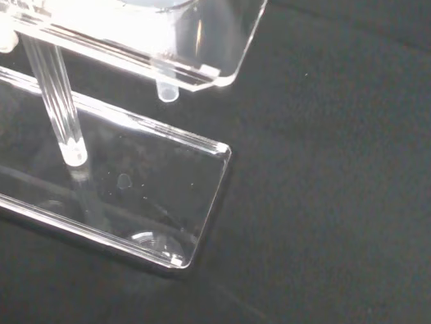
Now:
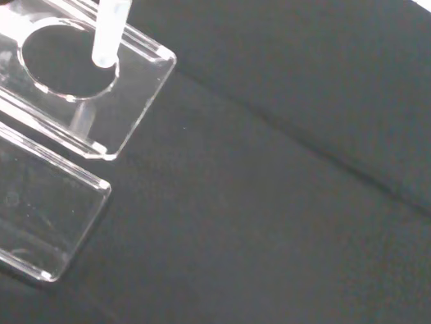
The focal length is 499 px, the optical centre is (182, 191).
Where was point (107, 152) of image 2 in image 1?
[221, 75]
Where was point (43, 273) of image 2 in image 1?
[172, 260]
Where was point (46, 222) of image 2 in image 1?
[165, 202]
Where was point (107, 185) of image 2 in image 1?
[226, 148]
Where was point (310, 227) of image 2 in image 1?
out of view
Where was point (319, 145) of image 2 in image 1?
out of view
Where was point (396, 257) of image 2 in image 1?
out of view
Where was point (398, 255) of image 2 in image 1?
out of view
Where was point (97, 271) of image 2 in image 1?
[234, 248]
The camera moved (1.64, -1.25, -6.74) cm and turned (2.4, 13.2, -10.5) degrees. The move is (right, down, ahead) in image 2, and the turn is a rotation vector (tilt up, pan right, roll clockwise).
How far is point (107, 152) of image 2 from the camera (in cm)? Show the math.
In image 1: (221, 75)
Lens distortion: small
Without the rotation = (221, 75) rotated by (-2.4, -13.2, 10.5) degrees = (125, 95)
Disparity in y = 95 - 152 = -57 px
Pixels from centre = 95 - 191 = -96 px
Depth = (focal length * move down - pixels from centre * move ahead) / disparity = (499 * (-1.25) - (-96) * (-6.74)) / (-57) = (-623.75 - 647.04) / (-57) = -1270.79 / (-57) = 22.3 cm
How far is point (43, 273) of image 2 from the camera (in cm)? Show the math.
In image 1: (172, 260)
Lens distortion: small
Without the rotation = (172, 260) rotated by (-2.4, -13.2, 10.5) degrees = (39, 270)
Disparity in x = 39 - 43 = -4 px, too small to triangulate
Estimated depth ≈ 37.6 cm
